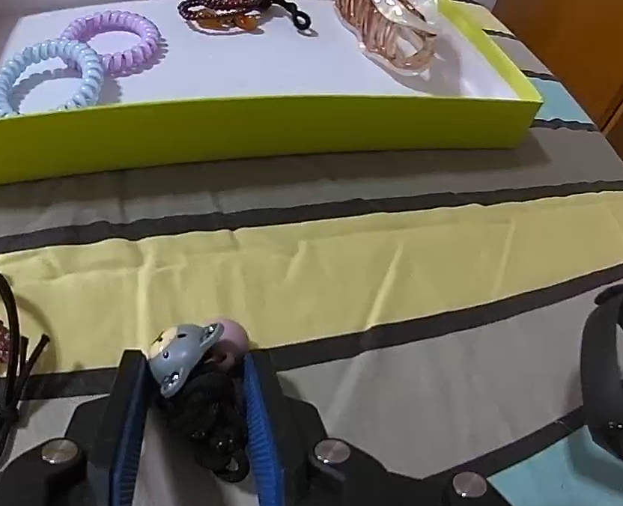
What's the distance from my viewpoint to pixel column 481, row 87?
1) 39.4 centimeters
2) 24.4 centimeters
3) 15.1 centimeters
2
From where the camera is, is pixel column 374, row 473 the more distant one compared to pixel column 99, row 378?
1) Yes
2) No
2
Which of the two, pixel column 366, row 335 or pixel column 519, row 204, is further from the camera?
1) pixel column 519, row 204
2) pixel column 366, row 335
1
Measure how far pixel column 99, row 378 and pixel column 445, row 391 are from each other.
1) 5.4 centimeters
2) 10.8 centimeters
3) 2.7 centimeters
4) 21.7 centimeters
2
Pixel column 354, row 151 closer than 8.7 centimeters to the lens?
1) Yes
2) No
2
Depth reading at pixel column 445, row 391?
1) 21.2 centimeters
2) 14.4 centimeters
2
